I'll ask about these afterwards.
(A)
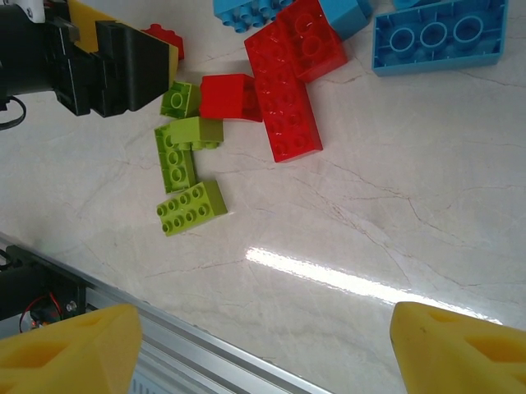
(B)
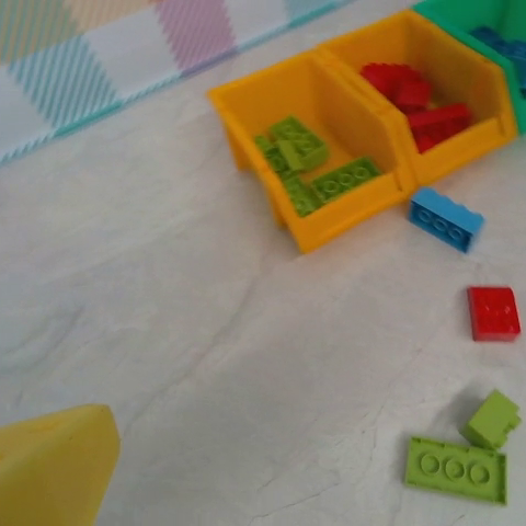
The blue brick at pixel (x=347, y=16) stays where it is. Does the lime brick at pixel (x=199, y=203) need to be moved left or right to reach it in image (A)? right
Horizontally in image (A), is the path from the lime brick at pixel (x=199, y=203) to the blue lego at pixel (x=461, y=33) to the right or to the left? right
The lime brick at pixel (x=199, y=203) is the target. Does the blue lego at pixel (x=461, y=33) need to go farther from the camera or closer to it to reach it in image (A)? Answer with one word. farther
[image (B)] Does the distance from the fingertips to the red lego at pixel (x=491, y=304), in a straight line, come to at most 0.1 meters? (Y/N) N
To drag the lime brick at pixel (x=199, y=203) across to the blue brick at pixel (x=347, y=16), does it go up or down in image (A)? up
